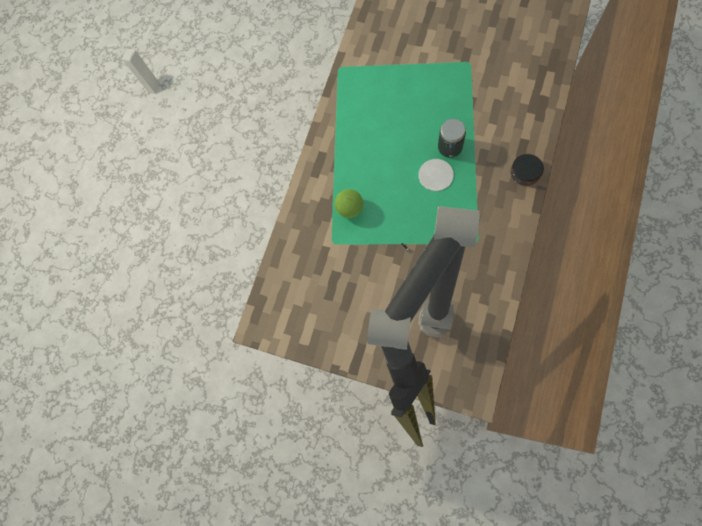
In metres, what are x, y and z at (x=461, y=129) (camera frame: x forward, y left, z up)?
(1.425, -0.299, 0.364)

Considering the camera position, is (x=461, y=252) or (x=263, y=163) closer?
(x=461, y=252)

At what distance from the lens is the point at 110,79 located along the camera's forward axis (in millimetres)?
2576

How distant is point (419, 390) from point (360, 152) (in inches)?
31.26

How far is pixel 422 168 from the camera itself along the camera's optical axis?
1.512 metres

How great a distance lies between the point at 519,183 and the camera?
1469mm

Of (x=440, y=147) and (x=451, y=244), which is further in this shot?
(x=440, y=147)

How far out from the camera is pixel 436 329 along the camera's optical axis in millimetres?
1353

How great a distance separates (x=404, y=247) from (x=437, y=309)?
0.949 feet

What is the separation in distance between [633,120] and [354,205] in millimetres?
690

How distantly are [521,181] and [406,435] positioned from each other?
1.069 metres

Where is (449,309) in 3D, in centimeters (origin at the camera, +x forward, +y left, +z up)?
(126.2, -23.7, -11.1)

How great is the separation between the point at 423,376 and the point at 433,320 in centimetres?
26.0

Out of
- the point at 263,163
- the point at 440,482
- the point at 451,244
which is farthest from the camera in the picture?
the point at 263,163

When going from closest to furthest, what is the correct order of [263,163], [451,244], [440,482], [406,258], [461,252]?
[451,244] < [461,252] < [406,258] < [440,482] < [263,163]

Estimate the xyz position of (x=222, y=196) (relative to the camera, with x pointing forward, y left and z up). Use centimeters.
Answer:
(234.3, 57.4, 29.6)

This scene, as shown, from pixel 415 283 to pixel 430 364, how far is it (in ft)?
1.632

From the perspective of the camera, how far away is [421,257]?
0.941m

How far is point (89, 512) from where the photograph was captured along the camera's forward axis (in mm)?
2029

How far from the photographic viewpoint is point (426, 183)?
1498mm

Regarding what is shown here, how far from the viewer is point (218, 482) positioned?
6.604 feet

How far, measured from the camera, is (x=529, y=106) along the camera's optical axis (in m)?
1.538
